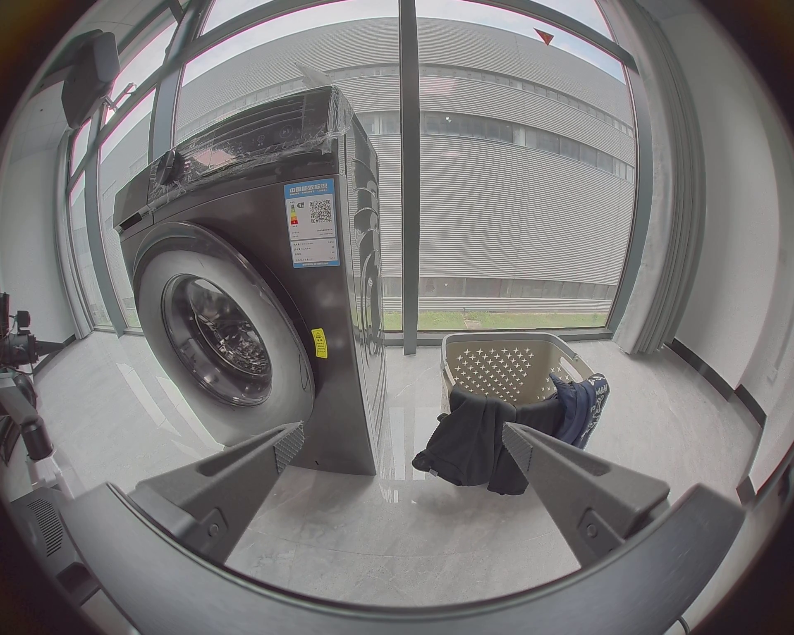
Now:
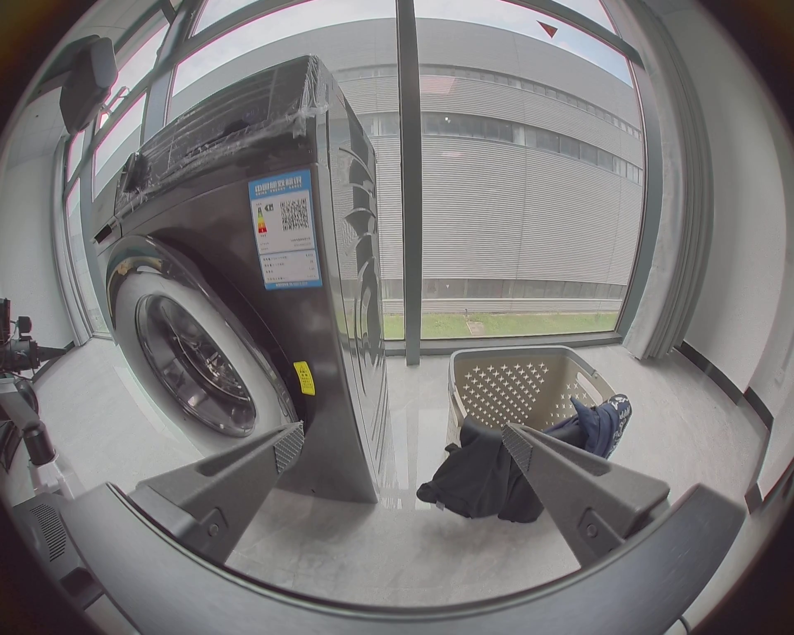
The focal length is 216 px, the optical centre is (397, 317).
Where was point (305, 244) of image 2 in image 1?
[328, 233]
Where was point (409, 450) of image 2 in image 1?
[405, 429]
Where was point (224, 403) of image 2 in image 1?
[238, 379]
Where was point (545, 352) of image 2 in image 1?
[530, 337]
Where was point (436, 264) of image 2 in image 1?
[434, 263]
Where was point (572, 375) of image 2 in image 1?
[556, 359]
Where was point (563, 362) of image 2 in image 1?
[547, 348]
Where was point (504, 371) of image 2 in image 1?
[492, 354]
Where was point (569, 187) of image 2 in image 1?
[561, 188]
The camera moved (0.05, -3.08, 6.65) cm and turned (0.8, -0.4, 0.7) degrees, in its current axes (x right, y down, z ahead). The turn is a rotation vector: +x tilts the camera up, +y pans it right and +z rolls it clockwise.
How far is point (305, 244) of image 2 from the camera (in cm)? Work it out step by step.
In image 1: (328, 233)
Lens distortion: small
Without the rotation = (328, 233) rotated by (-0.8, 0.4, -0.7) degrees = (329, 237)
Parallax in x = 329 - 305 = 24 px
Pixels from centre = 329 - 397 = -68 px
Depth = (focal length * move right - pixels from centre * move ahead) / parallax = (216 * 0.05 - (-68) * 6.65) / 24 = (10.8 - (-452.2)) / 24 = 463 / 24 = 19.3 cm
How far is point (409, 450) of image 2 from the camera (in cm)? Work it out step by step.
In image 1: (405, 429)
Lens distortion: too large to triangulate
Estimated depth ≈ 63.2 cm
